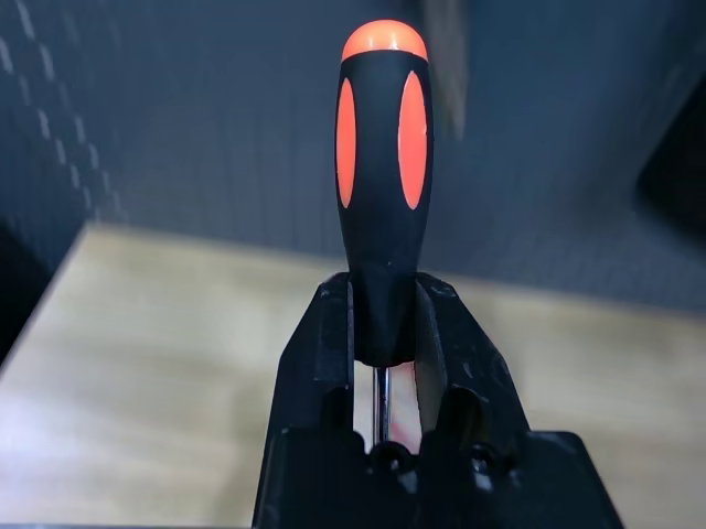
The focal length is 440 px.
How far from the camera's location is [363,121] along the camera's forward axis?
105 millimetres

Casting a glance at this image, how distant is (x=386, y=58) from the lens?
0.333ft

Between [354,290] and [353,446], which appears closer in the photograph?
[353,446]

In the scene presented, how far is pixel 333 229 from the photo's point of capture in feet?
1.10

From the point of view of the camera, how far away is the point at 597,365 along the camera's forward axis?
1.203 feet

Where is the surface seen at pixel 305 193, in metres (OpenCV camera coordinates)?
(-0.031, -0.049, 0.306)

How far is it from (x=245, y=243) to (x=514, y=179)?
21.4 centimetres

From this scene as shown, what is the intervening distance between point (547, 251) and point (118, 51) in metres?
0.32

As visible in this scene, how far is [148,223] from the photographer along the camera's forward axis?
35.2cm

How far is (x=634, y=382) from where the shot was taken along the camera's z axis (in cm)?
36.0

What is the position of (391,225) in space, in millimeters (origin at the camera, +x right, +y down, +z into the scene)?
(11, -10, 111)

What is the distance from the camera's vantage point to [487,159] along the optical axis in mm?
269

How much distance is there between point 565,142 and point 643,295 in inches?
7.72

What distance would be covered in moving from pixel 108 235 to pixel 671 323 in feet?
1.68

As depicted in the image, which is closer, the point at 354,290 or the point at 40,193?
the point at 354,290

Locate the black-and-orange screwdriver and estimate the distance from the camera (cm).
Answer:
(384, 187), 10.8 cm

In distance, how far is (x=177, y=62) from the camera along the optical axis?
23.6 centimetres

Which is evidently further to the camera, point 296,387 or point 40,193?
point 40,193
